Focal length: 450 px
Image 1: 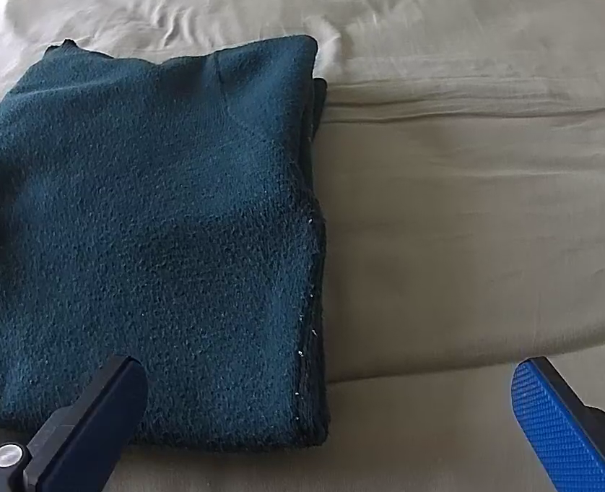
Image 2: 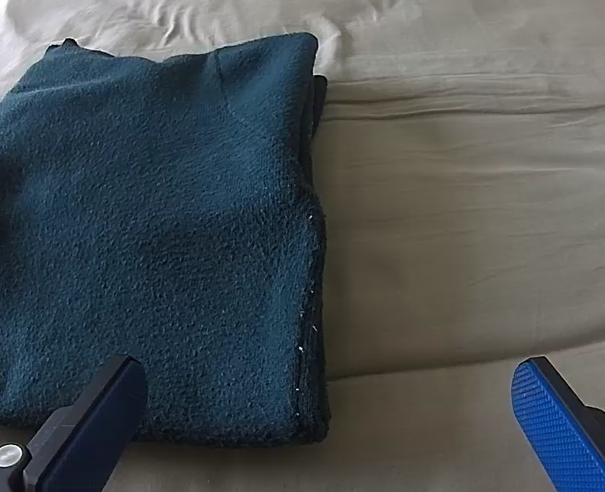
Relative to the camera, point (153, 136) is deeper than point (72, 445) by 14.4 cm.
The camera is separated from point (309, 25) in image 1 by 37.1 cm.
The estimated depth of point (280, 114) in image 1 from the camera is 21.6 cm.
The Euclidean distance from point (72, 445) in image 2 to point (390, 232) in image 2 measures 17.5 cm.
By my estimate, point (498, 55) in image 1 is 33.2 cm from the camera.
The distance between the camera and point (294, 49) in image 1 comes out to 26.0 cm.
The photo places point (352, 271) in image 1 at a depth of 20.6 cm.
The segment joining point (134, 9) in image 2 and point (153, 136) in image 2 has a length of 33.0 cm.
